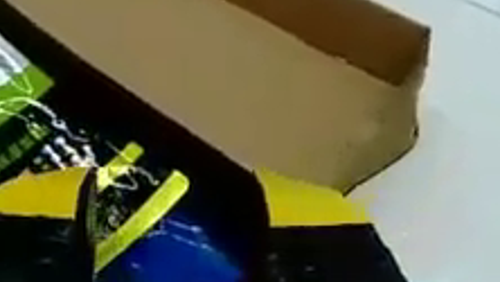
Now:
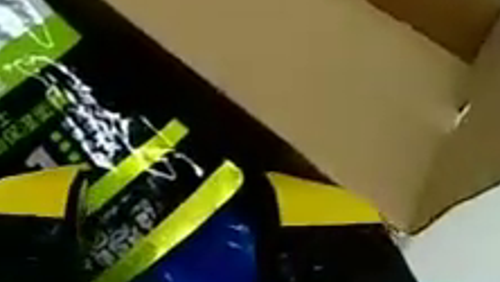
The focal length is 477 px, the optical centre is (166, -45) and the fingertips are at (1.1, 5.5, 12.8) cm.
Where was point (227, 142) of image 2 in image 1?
[177, 157]
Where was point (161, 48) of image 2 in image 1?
[123, 89]
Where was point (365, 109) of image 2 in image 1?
[291, 127]
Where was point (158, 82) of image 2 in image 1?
[122, 115]
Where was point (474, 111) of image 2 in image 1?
[390, 121]
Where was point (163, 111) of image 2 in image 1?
[124, 137]
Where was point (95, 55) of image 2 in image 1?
[68, 96]
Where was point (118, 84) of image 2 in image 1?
[88, 118]
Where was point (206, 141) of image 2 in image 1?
[159, 157]
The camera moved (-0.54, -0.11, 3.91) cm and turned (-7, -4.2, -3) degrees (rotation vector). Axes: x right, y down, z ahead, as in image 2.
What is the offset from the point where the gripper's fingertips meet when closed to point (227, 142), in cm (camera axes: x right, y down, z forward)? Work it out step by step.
Same point in image 1: (177, 157)
Lens distortion: too large to triangulate
Estimated depth: about 13.2 cm
Right of the camera: about 1.8 cm
Down from the camera: about 5.5 cm
Offset = (right, down, depth) - fingertips = (1.8, 5.5, 13.2) - (1.1, 5.5, 12.8) = (0.7, 0.0, 0.4) cm
Would closing now pinch that exact spot? yes
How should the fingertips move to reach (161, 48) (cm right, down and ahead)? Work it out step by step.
Same point in image 1: (123, 89)
Lens distortion: too large to triangulate
Estimated depth: about 13.8 cm
Right of the camera = (x - centre x) * depth / focal length = (161 - 166) * 13.8 / 477 = -0.1 cm
Down from the camera = (y - centre y) * depth / focal length = (48 - (-45)) * 13.8 / 477 = 2.7 cm
Offset = (right, down, depth) - fingertips = (-0.1, 2.7, 13.8) - (1.1, 5.5, 12.8) = (-1.2, -2.8, 1.0) cm
Would closing now pinch that exact spot? no
